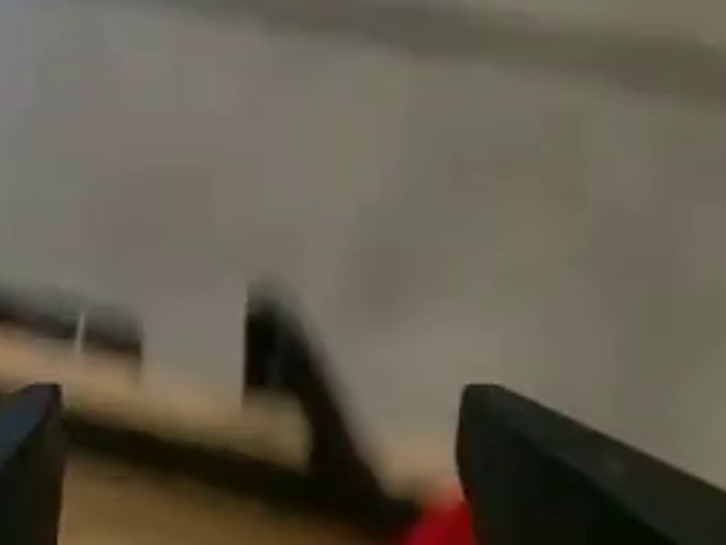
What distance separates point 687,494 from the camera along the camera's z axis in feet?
0.269

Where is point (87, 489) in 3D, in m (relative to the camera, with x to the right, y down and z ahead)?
(-0.099, 0.079, 0.326)

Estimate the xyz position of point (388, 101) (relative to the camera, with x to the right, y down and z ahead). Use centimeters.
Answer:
(3.3, -25.5, 141.7)

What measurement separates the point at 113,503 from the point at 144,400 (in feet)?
0.126

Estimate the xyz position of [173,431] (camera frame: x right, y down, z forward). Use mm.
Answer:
(-69, 58, 332)

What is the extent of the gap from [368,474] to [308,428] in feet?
0.084

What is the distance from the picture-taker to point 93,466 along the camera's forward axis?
0.331m

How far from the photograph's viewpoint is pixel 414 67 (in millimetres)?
1472

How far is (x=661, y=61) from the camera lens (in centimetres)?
153.9

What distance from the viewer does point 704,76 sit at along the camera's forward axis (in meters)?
1.525

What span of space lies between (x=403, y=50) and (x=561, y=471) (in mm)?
1454

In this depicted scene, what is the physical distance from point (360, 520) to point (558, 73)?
1.267m

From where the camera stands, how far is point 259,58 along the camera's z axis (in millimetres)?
1444

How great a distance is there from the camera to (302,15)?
1517 mm

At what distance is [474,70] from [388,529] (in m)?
1.231

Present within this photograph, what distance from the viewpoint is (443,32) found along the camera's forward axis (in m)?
1.527

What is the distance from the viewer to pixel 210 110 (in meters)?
1.366
